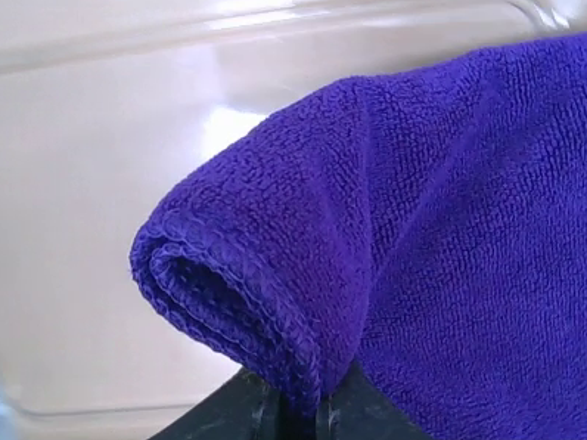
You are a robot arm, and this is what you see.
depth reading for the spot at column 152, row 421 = 307 mm
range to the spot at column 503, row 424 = 186 mm
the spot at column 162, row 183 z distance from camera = 278 mm
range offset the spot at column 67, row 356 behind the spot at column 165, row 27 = 44 mm
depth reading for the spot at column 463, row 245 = 195 mm
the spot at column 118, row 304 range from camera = 297 mm
